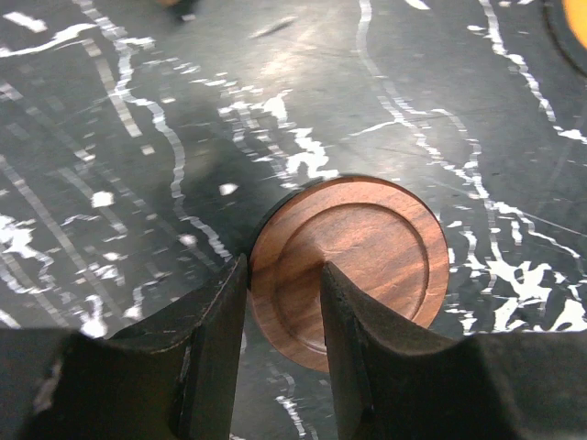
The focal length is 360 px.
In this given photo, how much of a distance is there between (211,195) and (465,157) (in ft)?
0.359

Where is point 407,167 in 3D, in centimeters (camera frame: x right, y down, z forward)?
(5.1, -2.3, 15.2)

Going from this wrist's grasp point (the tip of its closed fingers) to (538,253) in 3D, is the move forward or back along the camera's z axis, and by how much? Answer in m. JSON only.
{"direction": "forward", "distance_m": 0.022}

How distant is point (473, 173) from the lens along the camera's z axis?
157mm

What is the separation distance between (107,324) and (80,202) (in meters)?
0.053

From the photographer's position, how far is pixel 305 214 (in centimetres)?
14.3

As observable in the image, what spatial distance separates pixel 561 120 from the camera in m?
0.157

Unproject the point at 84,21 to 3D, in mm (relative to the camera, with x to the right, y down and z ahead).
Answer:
(-70, -70, 124)

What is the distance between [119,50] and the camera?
12.7 cm

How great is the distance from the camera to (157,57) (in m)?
0.130

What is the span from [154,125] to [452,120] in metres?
0.121

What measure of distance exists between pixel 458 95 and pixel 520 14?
0.128 ft

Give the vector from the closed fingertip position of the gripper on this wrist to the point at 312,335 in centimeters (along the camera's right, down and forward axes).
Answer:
(1.3, 3.1, 0.8)

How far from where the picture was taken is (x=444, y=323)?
17.4 cm

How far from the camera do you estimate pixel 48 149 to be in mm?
132

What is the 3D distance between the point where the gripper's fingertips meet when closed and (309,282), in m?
0.014

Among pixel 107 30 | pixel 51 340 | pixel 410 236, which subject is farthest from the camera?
pixel 410 236

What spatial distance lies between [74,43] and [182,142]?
49mm

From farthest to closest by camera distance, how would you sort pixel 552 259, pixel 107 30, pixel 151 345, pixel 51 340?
pixel 552 259, pixel 107 30, pixel 151 345, pixel 51 340

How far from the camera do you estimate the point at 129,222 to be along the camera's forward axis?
14.2 centimetres

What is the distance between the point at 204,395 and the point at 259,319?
7.6 cm

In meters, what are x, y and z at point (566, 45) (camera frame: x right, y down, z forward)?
(0.117, -0.074, 0.148)

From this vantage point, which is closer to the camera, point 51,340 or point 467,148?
point 51,340

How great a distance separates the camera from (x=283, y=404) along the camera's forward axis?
0.567 ft

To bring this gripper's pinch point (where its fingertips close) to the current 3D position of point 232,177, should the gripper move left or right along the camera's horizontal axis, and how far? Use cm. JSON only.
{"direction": "left", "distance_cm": 2.0}

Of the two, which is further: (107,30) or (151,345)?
(107,30)

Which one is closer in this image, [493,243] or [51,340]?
[51,340]
